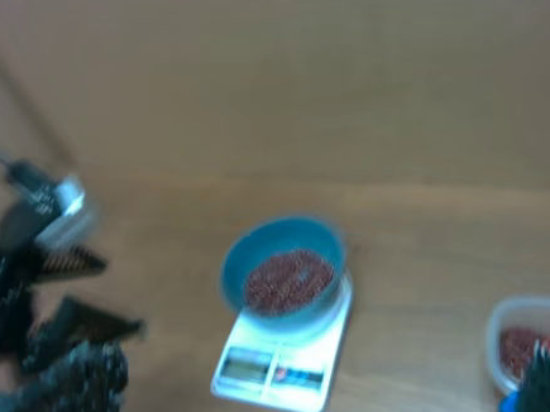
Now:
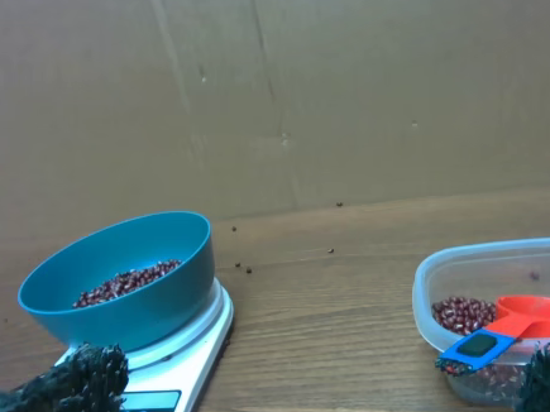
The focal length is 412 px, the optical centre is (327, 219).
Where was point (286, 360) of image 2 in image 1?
[390, 343]
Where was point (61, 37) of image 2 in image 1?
[195, 23]
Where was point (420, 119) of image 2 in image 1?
[518, 127]
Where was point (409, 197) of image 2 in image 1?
[493, 185]
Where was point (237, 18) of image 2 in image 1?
[358, 24]
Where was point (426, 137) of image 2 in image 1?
[520, 142]
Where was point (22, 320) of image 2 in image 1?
[193, 266]
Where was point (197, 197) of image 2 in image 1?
[308, 161]
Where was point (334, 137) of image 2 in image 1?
[435, 131]
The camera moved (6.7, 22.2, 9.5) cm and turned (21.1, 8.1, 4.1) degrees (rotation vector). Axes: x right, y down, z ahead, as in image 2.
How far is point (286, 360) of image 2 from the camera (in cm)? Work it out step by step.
Match in image 1: (390, 343)
Lens distortion: small
Without the rotation = (390, 343) rotated by (-21.1, -8.1, -4.1) degrees = (354, 531)
Disparity in y = 531 - 360 = 171 px
Pixels from centre = 531 - 219 = 312 px
Depth = (focal length * move down - pixels from centre * move ahead) / disparity = (412 * 22.2 - 312 * 9.5) / 171 = (9146.4 - 2964) / 171 = 6182.4 / 171 = 36.2 cm
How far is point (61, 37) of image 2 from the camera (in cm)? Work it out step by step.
Match in image 1: (195, 23)
Lens distortion: small
Without the rotation = (195, 23) rotated by (-21.1, -8.1, -4.1) degrees = (135, 193)
Disparity in y = 193 - 37 = 156 px
Pixels from centre = 193 - 219 = -26 px
Depth = (focal length * move down - pixels from centre * move ahead) / disparity = (412 * 22.2 - (-26) * 9.5) / 156 = (9146.4 - (-247)) / 156 = 9393.4 / 156 = 60.2 cm
